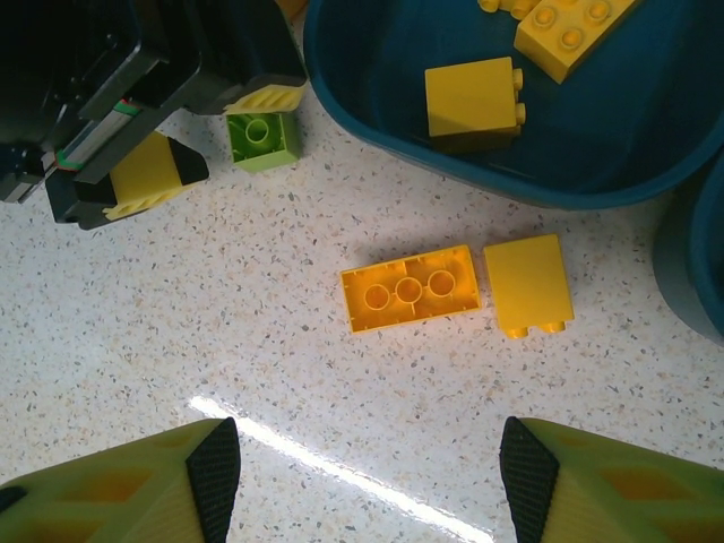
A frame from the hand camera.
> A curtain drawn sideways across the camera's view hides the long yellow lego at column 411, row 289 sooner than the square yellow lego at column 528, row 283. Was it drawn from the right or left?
left
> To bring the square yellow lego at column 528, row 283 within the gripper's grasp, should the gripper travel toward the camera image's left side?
no
